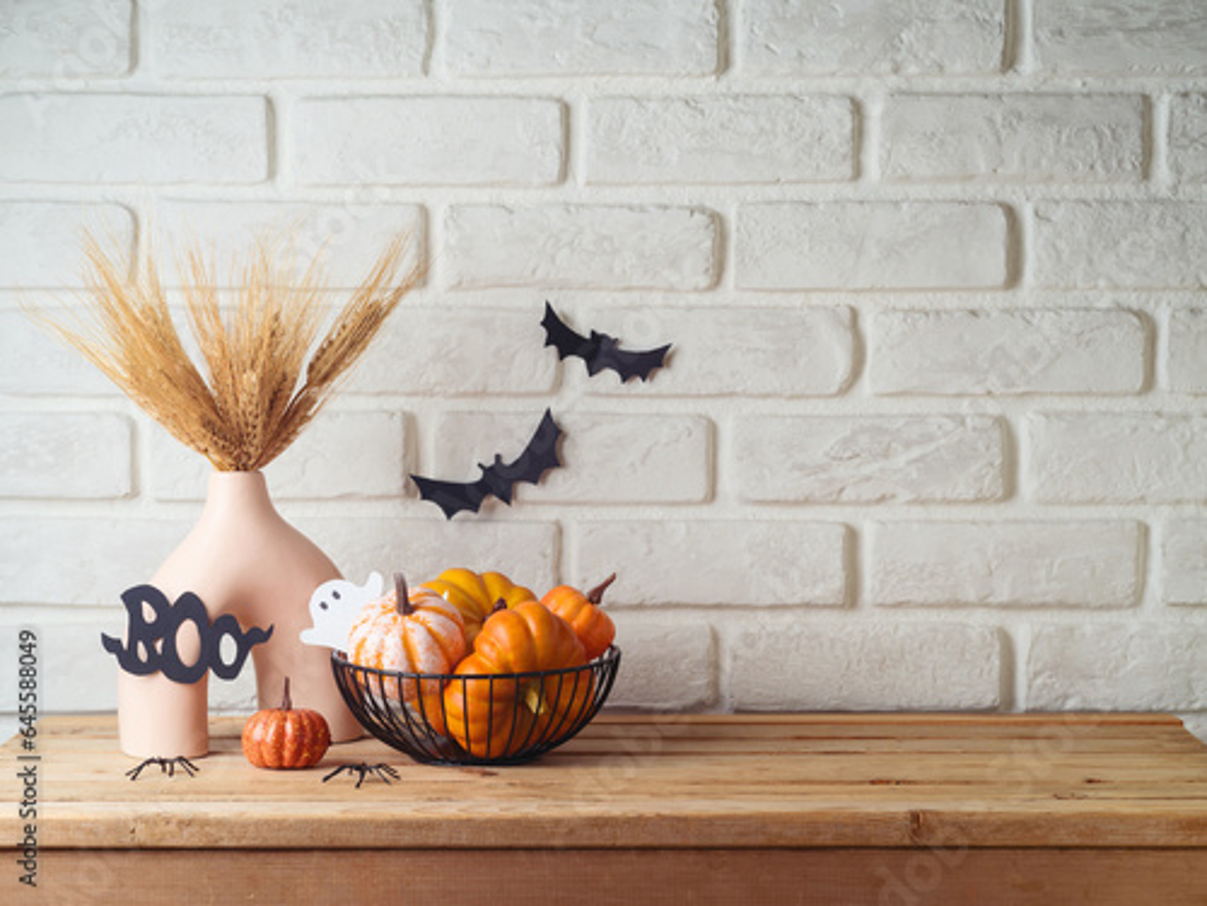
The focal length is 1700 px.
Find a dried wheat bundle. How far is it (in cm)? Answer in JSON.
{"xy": [230, 346], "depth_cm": 144.7}
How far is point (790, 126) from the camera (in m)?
1.62
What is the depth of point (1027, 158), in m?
1.62
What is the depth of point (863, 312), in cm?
162.4
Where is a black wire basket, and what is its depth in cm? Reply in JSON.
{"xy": [476, 709], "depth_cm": 137.9}
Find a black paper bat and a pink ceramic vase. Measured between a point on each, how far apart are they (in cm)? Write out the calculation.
Black paper bat: pixel (498, 474), depth: about 161.6 cm
Pink ceramic vase: pixel (254, 595), depth: about 145.6 cm
Gap in the image plane: about 22.3 cm
Depth gap = 161.6 - 145.6 = 16.0 cm
Total distance = sqrt(gap in the image plane^2 + depth gap^2) = sqrt(22.3^2 + 16.0^2) = 27.4 cm
